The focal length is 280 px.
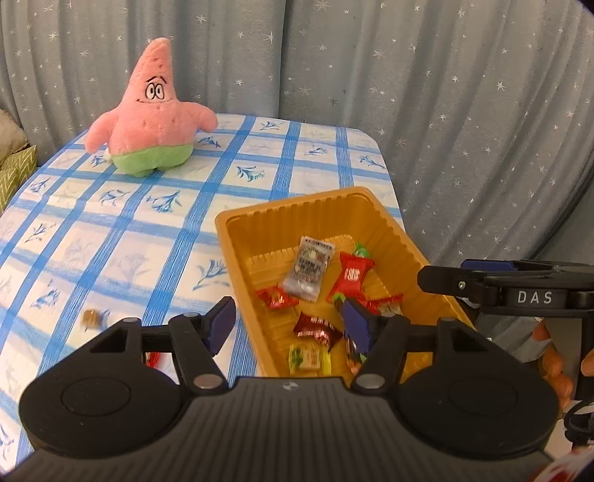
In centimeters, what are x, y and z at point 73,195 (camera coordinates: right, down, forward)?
(-41.3, -7.6, 40.9)

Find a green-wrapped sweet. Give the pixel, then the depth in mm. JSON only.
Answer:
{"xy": [362, 250], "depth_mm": 341}

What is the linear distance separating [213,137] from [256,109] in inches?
6.42

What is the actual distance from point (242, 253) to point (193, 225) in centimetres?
10.4

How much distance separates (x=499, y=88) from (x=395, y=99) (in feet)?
1.15

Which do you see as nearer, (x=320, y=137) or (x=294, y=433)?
(x=294, y=433)

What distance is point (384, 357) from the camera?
7.1 cm

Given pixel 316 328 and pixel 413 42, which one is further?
pixel 413 42

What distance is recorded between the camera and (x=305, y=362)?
259 mm

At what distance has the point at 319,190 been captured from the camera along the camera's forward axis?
0.48 meters

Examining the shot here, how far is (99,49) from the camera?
1.798 feet

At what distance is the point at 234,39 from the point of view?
1.761ft

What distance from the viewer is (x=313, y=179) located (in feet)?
1.64

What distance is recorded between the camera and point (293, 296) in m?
0.32

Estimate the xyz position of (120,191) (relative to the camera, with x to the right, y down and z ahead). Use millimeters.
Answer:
(-302, -77, 425)

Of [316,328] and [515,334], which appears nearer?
[316,328]

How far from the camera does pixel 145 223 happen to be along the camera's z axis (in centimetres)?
38.6

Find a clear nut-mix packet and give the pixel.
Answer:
[309,266]

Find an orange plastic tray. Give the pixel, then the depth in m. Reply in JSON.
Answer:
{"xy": [260, 223], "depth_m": 0.338}

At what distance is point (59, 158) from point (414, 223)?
3.858 ft
